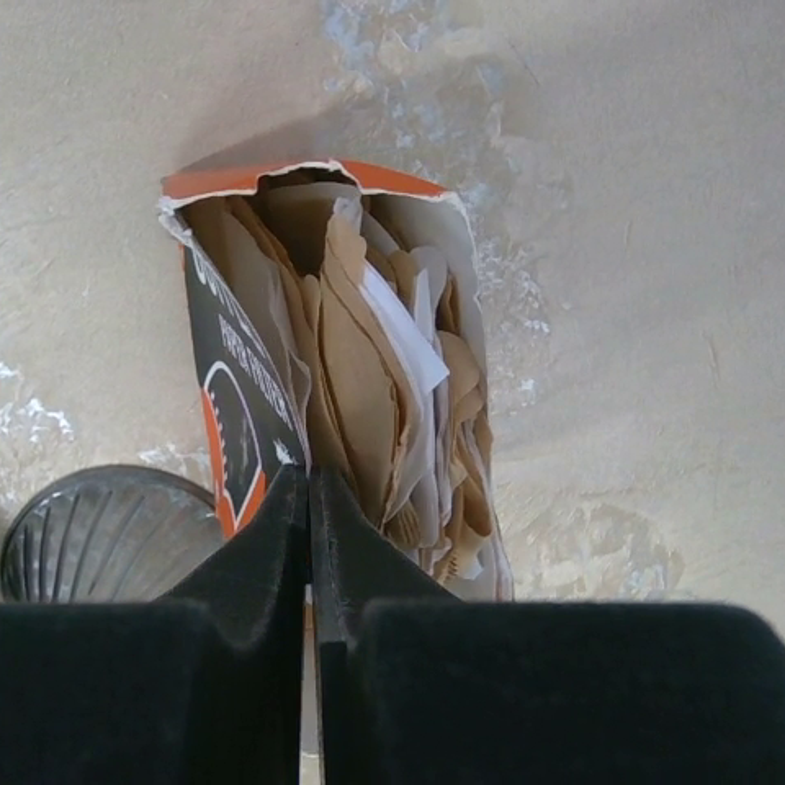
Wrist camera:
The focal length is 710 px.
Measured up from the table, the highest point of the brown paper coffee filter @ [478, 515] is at 139 millimetres.
